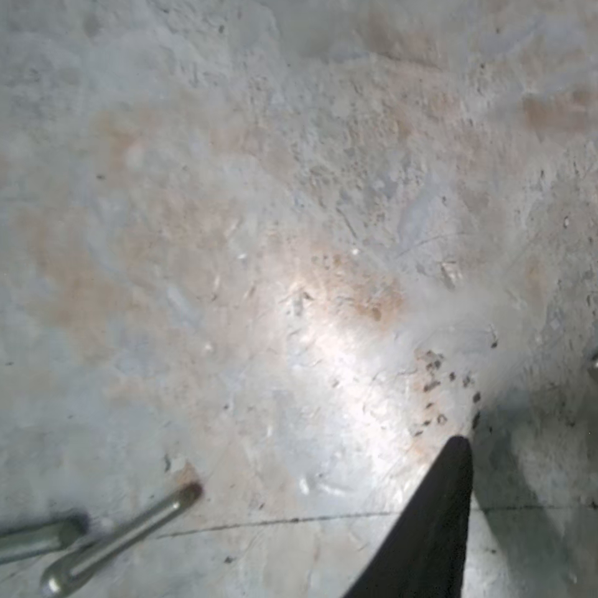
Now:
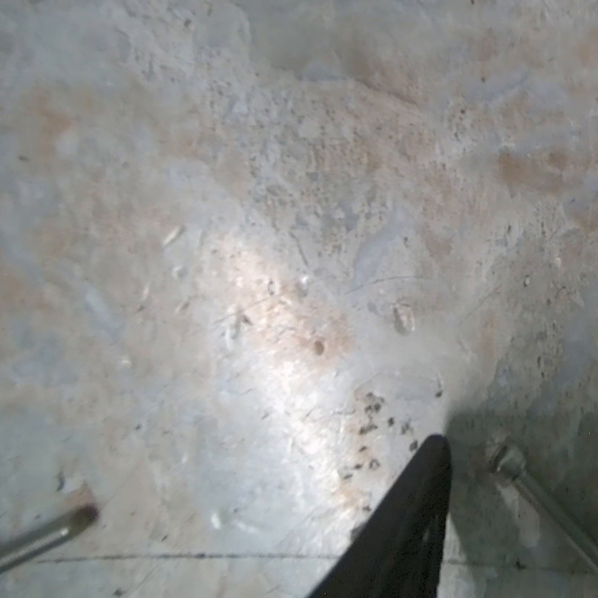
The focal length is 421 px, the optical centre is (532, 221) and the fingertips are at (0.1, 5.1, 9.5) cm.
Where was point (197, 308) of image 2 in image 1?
[263, 291]
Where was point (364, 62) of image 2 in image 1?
[383, 35]
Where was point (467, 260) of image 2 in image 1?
[505, 210]
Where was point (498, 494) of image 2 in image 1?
[565, 437]
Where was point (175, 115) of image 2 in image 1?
[221, 116]
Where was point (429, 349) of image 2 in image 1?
[479, 302]
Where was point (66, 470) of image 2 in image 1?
[170, 452]
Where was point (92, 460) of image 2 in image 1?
[191, 440]
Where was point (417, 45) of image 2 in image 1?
[431, 10]
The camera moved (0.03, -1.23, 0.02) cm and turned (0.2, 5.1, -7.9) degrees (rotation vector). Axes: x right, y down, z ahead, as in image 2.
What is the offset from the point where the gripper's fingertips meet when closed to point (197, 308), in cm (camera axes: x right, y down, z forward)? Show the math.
In image 1: (263, 291)
Lens distortion: small
Without the rotation = (263, 291) rotated by (-0.2, -5.1, 7.9) degrees = (199, 254)
Parallax in y = 254 - 308 = -54 px
Pixels from centre = 254 - 221 = 33 px
Depth = (focal length * move down - pixels from centre * move ahead) / parallax = (421 * (-1.23) - 33 * 0.02) / (-54) = (-517.83 - 0.66) / (-54) = -518.49 / (-54) = 9.6 cm
Right of the camera ~ -7.7 cm
Down from the camera ~ 1.8 cm
Offset = (right, down, depth) - fingertips = (-7.7, 1.8, 9.6) - (0.1, 5.1, 9.5) = (-7.8, -3.3, 0.1) cm
Between the fingers? no
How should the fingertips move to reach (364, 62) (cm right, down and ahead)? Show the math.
In image 1: (383, 35)
Lens distortion: small
Without the rotation = (383, 35) rotated by (-0.2, -5.1, 7.9) degrees = (368, 9)
Parallax in y = 9 - 62 = -53 px
Pixels from centre = 9 - 221 = -212 px
Depth = (focal length * move down - pixels from centre * move ahead) / parallax = (421 * (-1.23) - (-212) * 0.02) / (-53) = (-517.83 - (-4.24)) / (-53) = -513.59 / (-53) = 9.7 cm
Right of the camera ~ -3.9 cm
Down from the camera ~ -3.4 cm
Offset = (right, down, depth) - fingertips = (-3.9, -3.4, 9.7) - (0.1, 5.1, 9.5) = (-4.0, -8.5, 0.2) cm
Between the fingers? no
